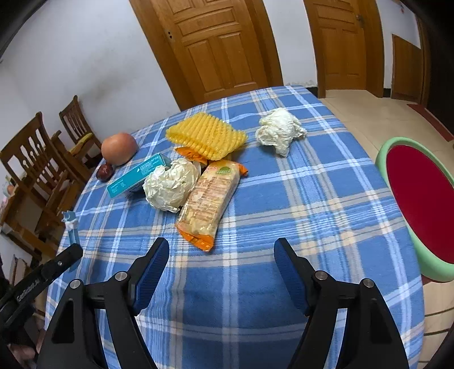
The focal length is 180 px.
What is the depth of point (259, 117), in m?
0.265
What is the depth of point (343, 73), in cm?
121.7
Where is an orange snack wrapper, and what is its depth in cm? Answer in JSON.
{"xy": [201, 214], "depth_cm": 15.8}
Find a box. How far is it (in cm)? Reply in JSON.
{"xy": [131, 181], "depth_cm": 19.3}
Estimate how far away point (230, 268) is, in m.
0.137
